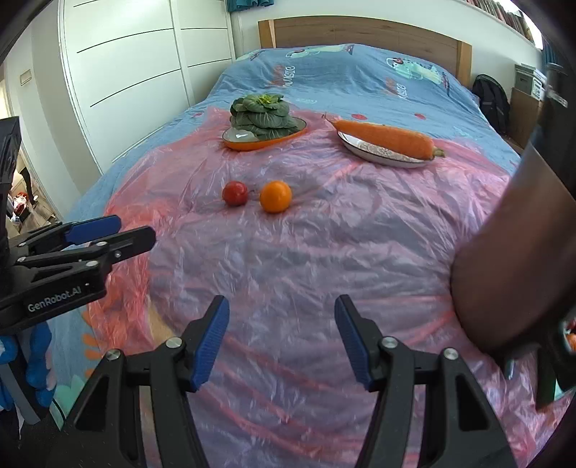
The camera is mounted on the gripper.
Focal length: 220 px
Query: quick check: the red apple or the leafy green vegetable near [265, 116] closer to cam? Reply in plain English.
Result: In this photo, of the red apple and the leafy green vegetable near [265, 116], the one closer to the camera is the red apple.
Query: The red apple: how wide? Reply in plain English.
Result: The red apple has a width of 1.3 inches.
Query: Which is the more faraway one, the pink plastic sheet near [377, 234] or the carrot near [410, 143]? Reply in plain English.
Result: Of the pink plastic sheet and the carrot near [410, 143], the one with the larger depth is the carrot.
